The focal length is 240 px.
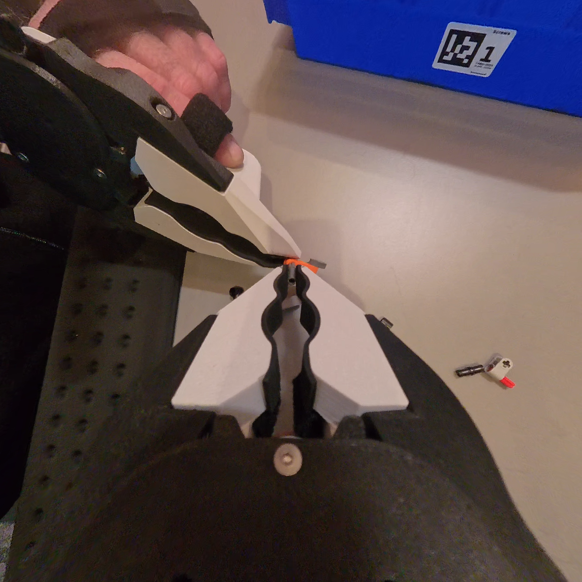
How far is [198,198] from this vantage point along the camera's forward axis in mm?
126

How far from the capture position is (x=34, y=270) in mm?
193

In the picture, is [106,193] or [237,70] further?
[237,70]

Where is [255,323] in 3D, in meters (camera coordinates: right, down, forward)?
(-0.013, 0.012, 0.090)

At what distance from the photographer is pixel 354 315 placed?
0.309 feet

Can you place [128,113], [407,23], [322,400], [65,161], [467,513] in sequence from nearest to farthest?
[467,513], [322,400], [128,113], [65,161], [407,23]

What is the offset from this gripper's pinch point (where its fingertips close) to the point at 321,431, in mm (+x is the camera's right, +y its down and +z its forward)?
(21, 117, 24)

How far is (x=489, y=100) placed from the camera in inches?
7.57

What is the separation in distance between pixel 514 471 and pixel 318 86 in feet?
1.07

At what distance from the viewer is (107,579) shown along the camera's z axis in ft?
0.12

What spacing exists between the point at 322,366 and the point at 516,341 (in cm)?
17.2

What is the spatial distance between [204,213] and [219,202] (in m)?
0.04

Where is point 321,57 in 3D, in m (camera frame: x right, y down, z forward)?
(0.027, -0.203, 0.212)

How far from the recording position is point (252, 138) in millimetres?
219

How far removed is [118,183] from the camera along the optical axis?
0.434 feet

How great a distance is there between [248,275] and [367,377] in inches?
5.84

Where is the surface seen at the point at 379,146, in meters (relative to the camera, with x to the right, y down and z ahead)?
(0.073, -0.119, 0.200)

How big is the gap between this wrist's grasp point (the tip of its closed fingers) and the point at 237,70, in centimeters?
21.5

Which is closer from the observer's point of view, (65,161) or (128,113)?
(128,113)

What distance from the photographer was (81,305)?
196mm

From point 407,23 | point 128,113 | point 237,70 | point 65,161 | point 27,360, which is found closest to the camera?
point 128,113

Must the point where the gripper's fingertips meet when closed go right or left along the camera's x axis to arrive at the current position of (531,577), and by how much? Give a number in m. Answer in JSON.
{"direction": "right", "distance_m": 0.038}

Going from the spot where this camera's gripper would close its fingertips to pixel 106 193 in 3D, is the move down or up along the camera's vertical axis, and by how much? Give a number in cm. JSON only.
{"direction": "up", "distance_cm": 3.8}

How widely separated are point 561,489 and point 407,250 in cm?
17.7

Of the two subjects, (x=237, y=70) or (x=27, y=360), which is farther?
(x=237, y=70)

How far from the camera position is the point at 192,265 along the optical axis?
0.21 metres

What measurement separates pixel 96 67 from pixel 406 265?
19.6 cm
